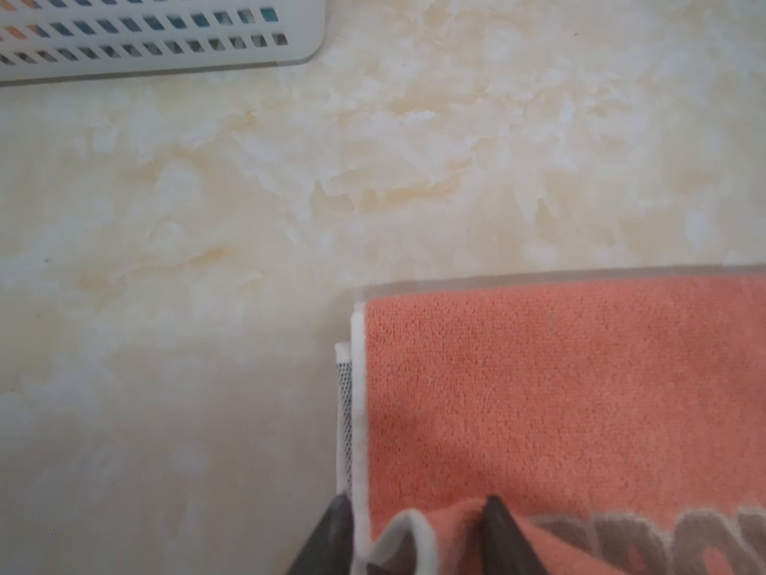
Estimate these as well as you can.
[request] Which direction, right or left, gets the orange towel @ [694, 425] over to the white basket @ [30, 29]?
[reply] left
[request] When the white basket @ [30, 29] is moved to the orange towel @ [694, 425], is the motion up or down in the image?
[reply] down
[request] Would the fingertips undershoot the orange towel @ [694, 425] if the gripper advanced 6 centimetres? (Y/N)
[reply] N
[request] Is 30 centimetres of forward travel too little to carry the fingertips to the point where they line up with the white basket @ [30, 29]? (Y/N)
[reply] N
